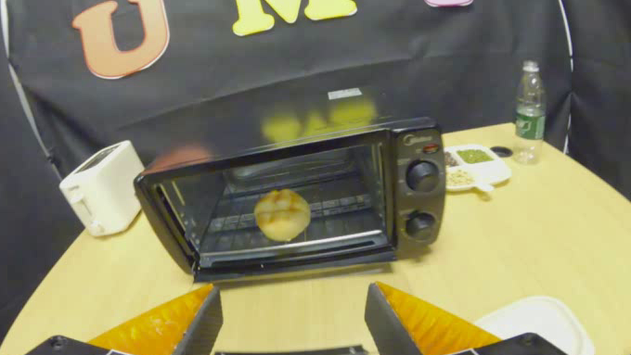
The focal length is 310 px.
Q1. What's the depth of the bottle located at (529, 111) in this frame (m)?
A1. 0.442 m.

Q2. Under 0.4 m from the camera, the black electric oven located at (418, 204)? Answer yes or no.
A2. Yes.

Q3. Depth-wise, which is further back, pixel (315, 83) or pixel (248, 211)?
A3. Pixel (315, 83).

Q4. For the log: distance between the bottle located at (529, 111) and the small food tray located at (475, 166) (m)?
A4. 0.169 m.

